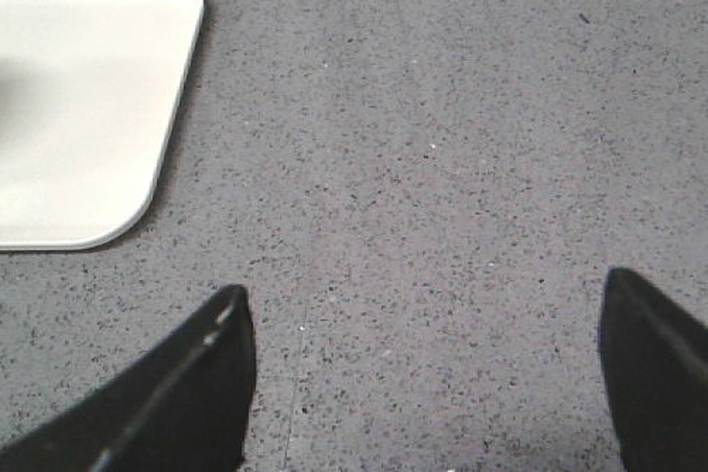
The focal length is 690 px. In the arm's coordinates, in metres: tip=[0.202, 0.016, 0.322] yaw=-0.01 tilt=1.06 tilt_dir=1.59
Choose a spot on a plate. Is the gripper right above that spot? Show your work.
Plate: at (72, 99)
Where the gripper would land: below the image
Gap right in the image ≈ -0.239 m
Gap up in the image ≈ 0.257 m
Image right, in the arm's axes = (cos(yaw), sin(yaw)) = (cos(-0.01), sin(-0.01)) = (1.000, -0.010)
Image up, in the arm's axes = (-sin(yaw), cos(yaw)) = (0.010, 1.000)
Move = gap right × image right + gap up × image up = -0.239 × (1.000, -0.010) + 0.257 × (0.010, 1.000) = (-0.236, 0.259) m
Target = tip + move = (0.202, 0.016) + (-0.236, 0.259) = (-0.034, 0.275) m
Length of the move = √((-0.236)² + 0.259²) = 0.350 m
Lined up (within 0.02 m)? 0.350 ≥ 0.02, so no
